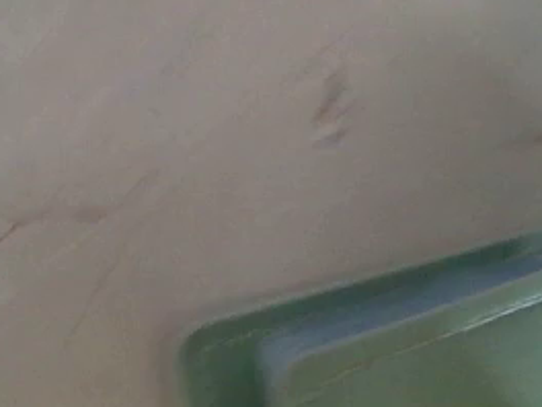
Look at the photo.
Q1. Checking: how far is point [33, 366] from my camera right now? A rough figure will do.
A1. 0.11 meters

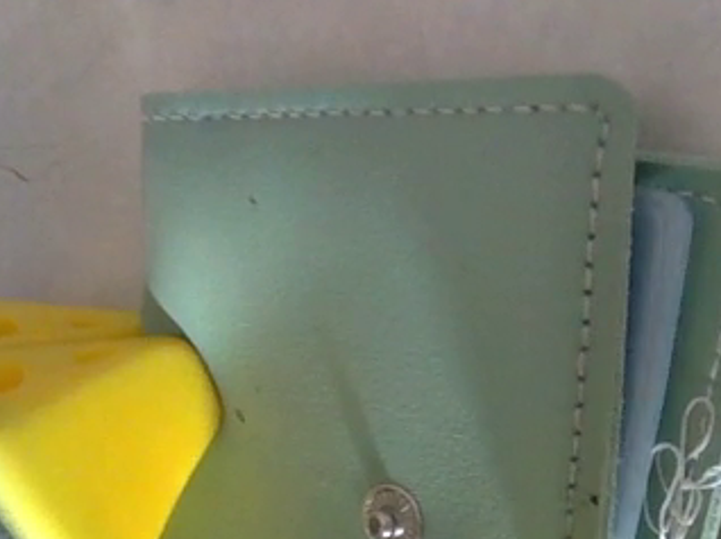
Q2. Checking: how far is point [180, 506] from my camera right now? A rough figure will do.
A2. 0.13 meters

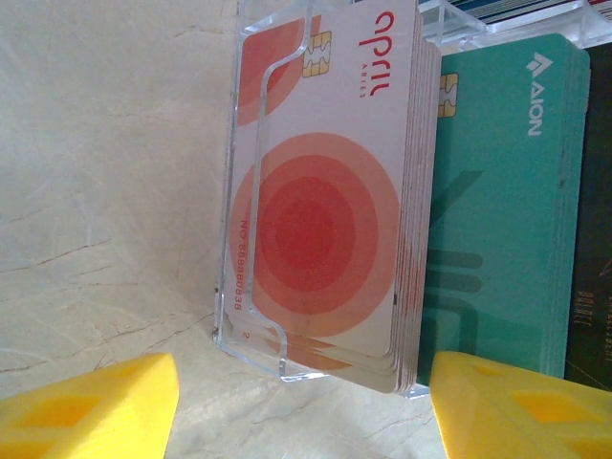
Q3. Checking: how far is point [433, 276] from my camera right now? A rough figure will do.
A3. 0.09 meters

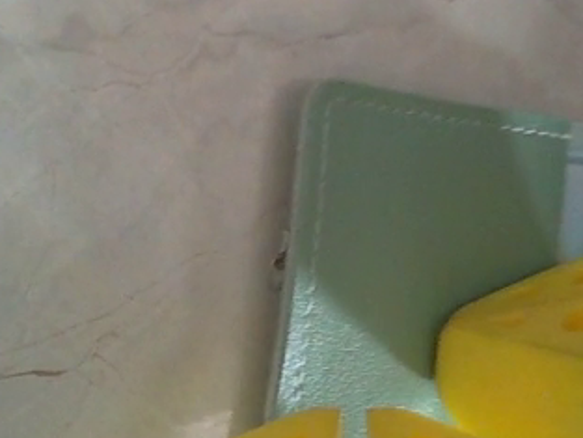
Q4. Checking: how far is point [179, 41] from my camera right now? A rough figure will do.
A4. 0.11 meters

